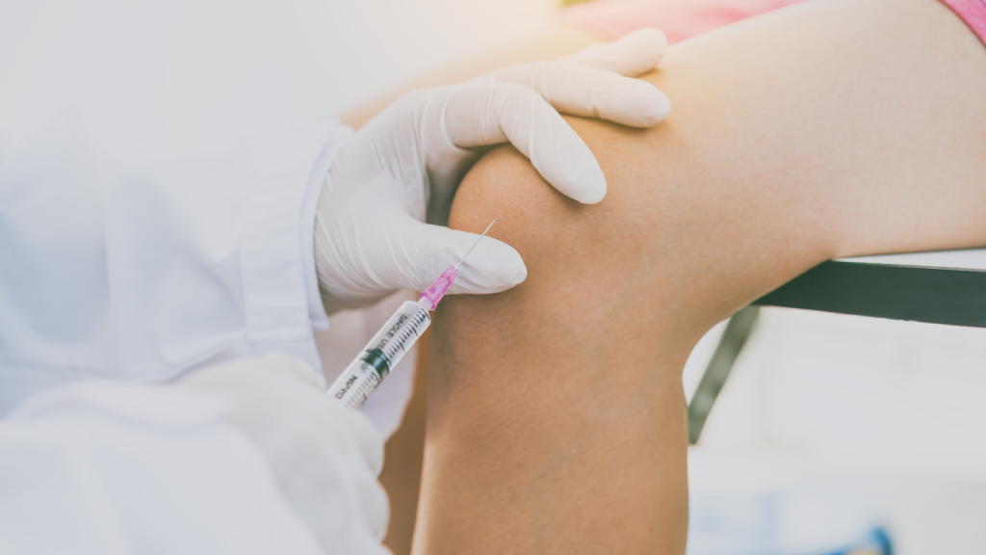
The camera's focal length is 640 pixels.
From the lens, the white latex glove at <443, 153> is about 26.5 centimeters away.
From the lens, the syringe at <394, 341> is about 22.6 centimeters away.
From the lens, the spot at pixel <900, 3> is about 23.8 centimeters away.
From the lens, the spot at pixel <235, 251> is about 25.8 centimeters away.
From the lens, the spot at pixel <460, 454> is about 24.0 centimeters away.
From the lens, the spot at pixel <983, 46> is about 22.9 centimeters away.
